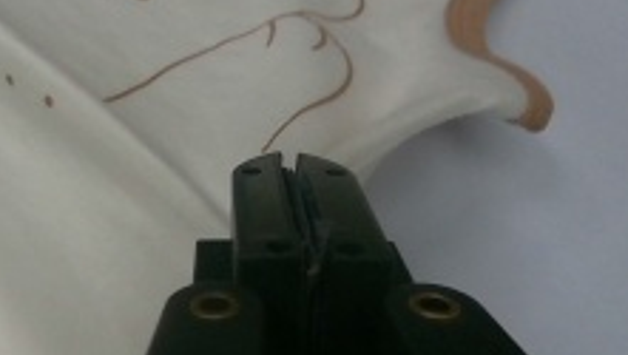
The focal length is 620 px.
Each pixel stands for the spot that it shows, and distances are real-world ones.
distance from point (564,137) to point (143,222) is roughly 127 mm
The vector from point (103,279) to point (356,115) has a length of 88 mm.
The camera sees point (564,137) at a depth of 196 mm.
